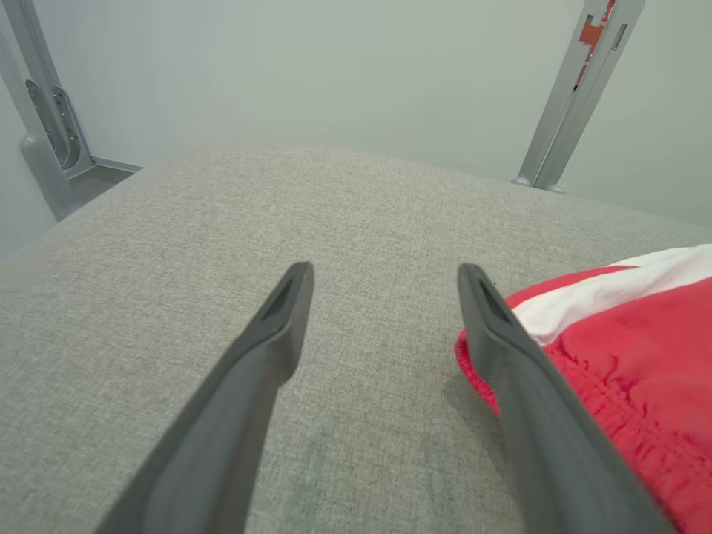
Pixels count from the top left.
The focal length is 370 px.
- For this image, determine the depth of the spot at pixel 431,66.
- ~566 millimetres
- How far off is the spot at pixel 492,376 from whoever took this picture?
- ~81 millimetres
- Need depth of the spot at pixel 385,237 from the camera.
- ~259 millimetres
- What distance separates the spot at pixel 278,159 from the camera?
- ~349 millimetres
